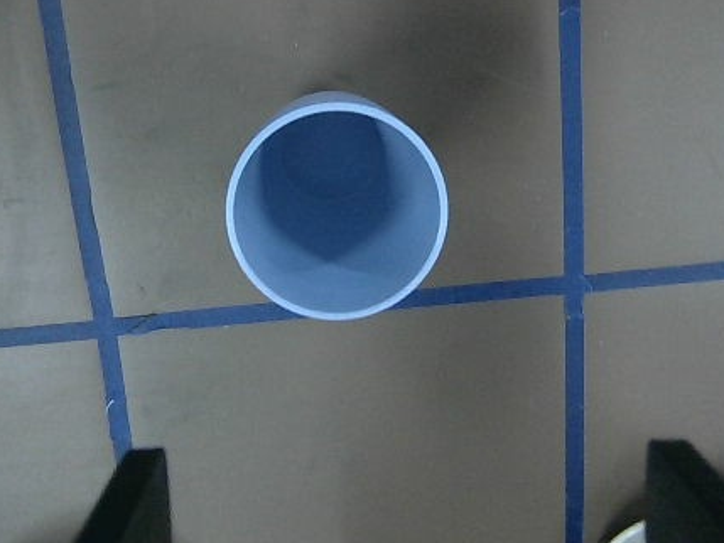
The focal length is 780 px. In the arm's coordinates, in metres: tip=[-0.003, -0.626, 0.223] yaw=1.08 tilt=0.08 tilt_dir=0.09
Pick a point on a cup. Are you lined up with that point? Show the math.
Cup: at (338, 206)
Going straight down, the gripper lands at: (353, 233)
Error right in the image ≈ -0.006 m
Error up in the image ≈ 0.006 m
Image right, in the arm's axes = (cos(yaw), sin(yaw)) = (cos(1.08), sin(1.08)) = (0.471, 0.882)
Image up, in the arm's axes = (-sin(yaw), cos(yaw)) = (-0.882, 0.471)
Move = error right · image right + error up · image up = -0.006 · (0.471, 0.882) + 0.006 · (-0.882, 0.471) = (-0.008, -0.002) m
Target = tip + move = (-0.003, -0.626) + (-0.008, -0.002) = (-0.011, -0.628) m
Distance to move = √((-0.008)² + (-0.002)²) = 0.008 m
Lined up (within 0.02 m)? 0.008 < 0.02, so yes
